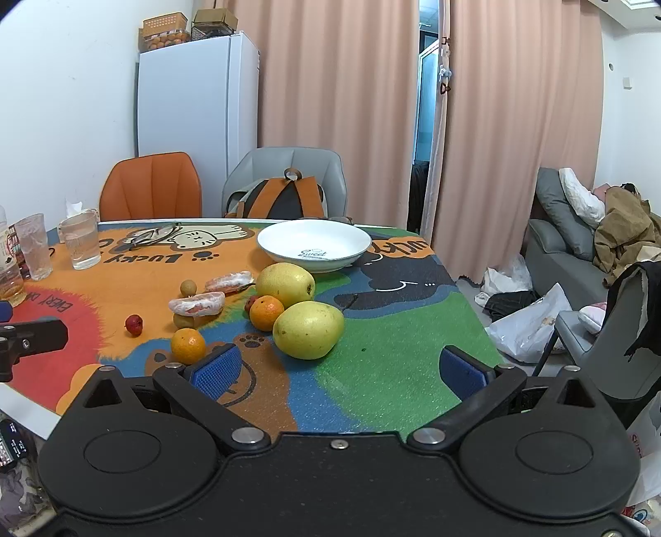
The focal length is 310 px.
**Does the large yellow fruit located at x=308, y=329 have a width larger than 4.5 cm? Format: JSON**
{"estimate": true}

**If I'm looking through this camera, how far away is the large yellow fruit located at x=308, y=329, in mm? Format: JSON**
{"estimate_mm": 293}

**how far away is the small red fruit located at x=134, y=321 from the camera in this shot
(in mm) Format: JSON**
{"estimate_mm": 316}

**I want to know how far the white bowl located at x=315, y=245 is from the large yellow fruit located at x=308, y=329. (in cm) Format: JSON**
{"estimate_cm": 31.4}

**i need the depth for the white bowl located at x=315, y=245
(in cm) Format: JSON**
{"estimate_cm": 58.8}

